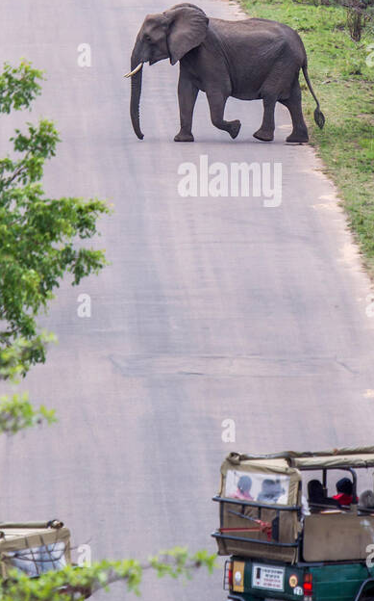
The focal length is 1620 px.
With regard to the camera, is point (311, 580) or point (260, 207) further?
point (260, 207)

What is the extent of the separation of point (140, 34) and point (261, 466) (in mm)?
20235

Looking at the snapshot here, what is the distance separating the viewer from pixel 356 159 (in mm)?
38946

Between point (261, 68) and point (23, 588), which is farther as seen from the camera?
point (261, 68)

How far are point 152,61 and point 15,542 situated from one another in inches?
843

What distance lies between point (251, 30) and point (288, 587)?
22.3 m

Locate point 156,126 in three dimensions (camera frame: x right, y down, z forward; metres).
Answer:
(-0.77, -4.34, 40.35)

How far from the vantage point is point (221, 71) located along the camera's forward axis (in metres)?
36.6

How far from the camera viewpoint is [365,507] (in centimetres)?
1773

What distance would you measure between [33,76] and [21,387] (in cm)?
946

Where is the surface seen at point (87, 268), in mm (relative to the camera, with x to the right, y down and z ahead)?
(-1168, -378, 18915)

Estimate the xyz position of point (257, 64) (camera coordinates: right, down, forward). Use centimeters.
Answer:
(161, -543, 3698)

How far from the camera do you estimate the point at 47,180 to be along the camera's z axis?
35917 millimetres

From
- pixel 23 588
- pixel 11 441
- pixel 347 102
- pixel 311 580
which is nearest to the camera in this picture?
pixel 23 588

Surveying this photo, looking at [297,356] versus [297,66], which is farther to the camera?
[297,66]

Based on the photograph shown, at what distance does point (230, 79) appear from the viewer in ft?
121

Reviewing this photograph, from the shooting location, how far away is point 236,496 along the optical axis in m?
17.4

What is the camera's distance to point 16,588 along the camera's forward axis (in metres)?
9.58

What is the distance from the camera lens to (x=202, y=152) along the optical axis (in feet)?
123

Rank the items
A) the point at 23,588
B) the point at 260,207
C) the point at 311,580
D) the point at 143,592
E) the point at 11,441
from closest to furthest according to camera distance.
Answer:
the point at 23,588 < the point at 311,580 < the point at 143,592 < the point at 11,441 < the point at 260,207

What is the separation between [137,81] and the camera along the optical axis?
3688cm

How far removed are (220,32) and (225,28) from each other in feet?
0.80

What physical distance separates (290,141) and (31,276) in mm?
22669
